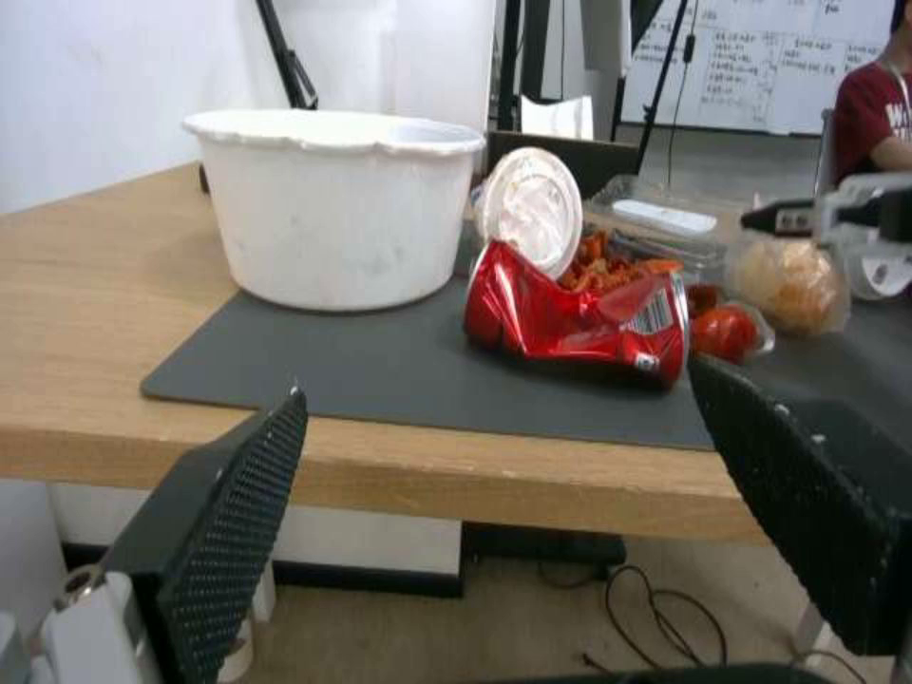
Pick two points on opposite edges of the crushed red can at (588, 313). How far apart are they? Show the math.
Actual span: about 13.3 cm
Opposite edges: (469, 289), (688, 333)
Apparent span = sqrt((688 - 469)^2 + (333 - 289)^2) = 223 px
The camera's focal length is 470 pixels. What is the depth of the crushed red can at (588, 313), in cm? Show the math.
Depth = focal length * actual span / apparent span = 470 * 13.3 / 223 = 28.0 cm
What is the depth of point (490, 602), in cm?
113.4
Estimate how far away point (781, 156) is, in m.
2.615
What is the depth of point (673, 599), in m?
1.177
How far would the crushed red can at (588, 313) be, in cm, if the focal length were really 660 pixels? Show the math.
Depth = focal length * actual span / apparent span = 660 * 13.3 / 223 = 39.4 cm
